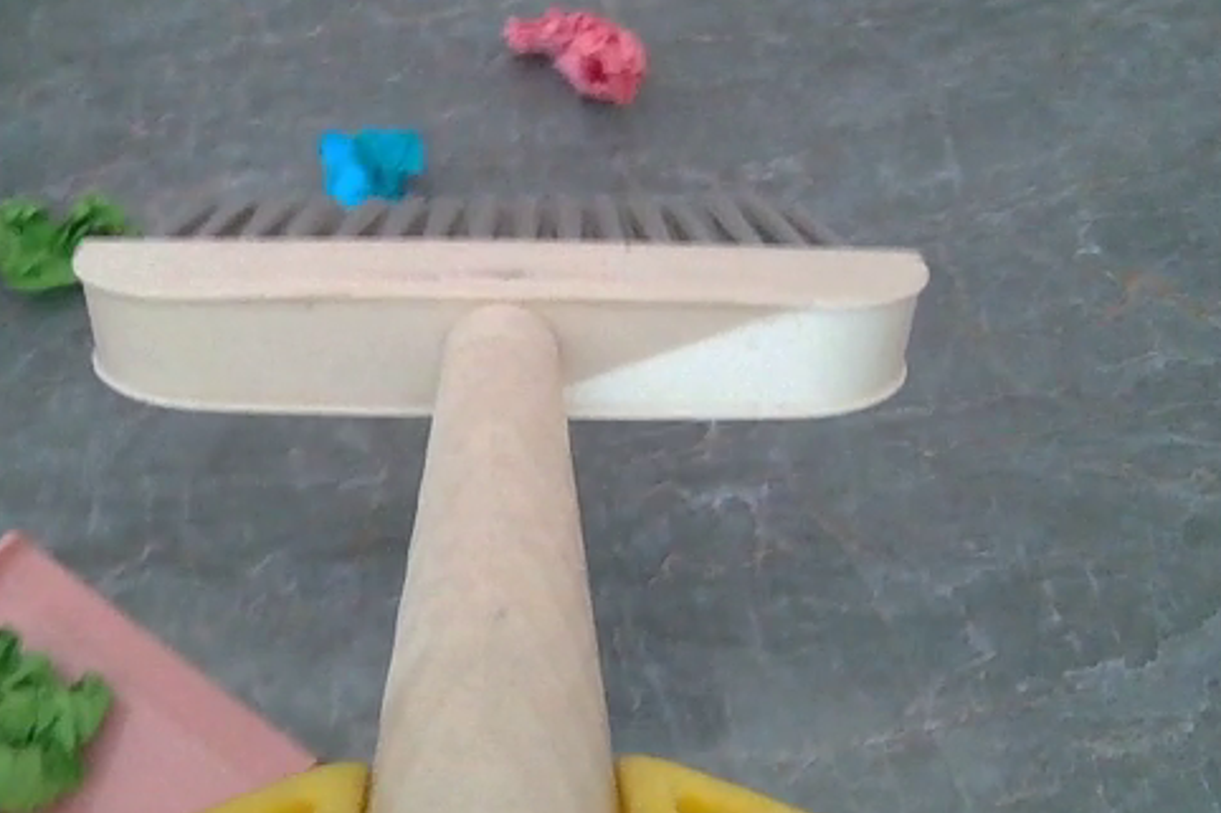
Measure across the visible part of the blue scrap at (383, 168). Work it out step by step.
Physical span ≈ 4.2 cm
Endpoints: (322, 168), (424, 168)
Apparent span = 424 − 322 = 102 px
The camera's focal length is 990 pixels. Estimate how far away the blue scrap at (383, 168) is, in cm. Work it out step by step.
Distance = focal length × physical span ÷ apparent span = 990 × 4.2 ÷ 102 = 40.8 cm
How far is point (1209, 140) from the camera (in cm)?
40.6
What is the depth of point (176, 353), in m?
0.17
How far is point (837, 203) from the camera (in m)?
0.41
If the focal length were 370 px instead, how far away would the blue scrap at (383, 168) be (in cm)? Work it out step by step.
Distance = focal length × physical span ÷ apparent span = 370 × 4.2 ÷ 102 = 15.2 cm
